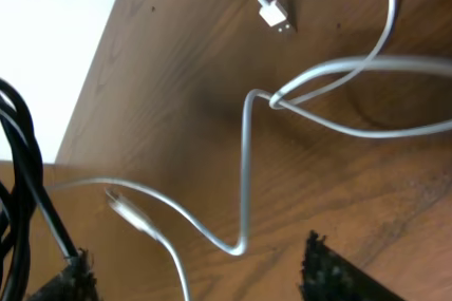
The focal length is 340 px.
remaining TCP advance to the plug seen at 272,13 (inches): 7.8
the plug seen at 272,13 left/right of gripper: right
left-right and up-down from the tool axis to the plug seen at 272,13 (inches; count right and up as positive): [2.4, 2.4]
